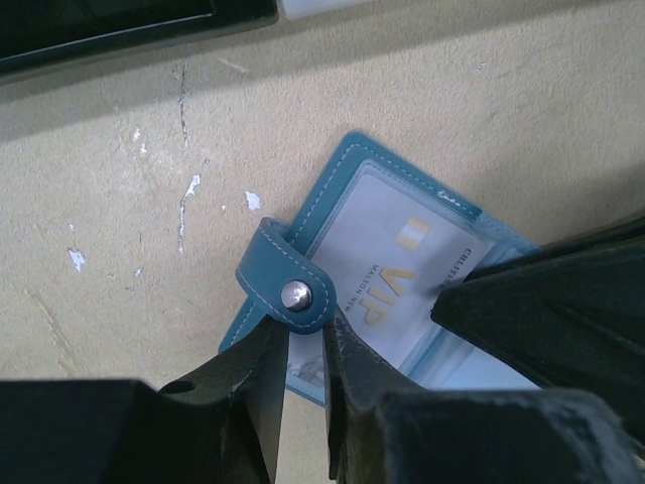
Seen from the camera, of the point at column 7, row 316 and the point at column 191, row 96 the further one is the point at column 7, row 316.
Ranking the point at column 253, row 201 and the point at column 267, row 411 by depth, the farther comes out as the point at column 253, row 201.
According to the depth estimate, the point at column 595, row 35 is 13 cm from the camera.
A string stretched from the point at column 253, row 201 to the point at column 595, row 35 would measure 13 cm.
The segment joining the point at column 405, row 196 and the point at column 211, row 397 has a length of 10 cm.
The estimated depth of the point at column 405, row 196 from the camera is 14 cm.
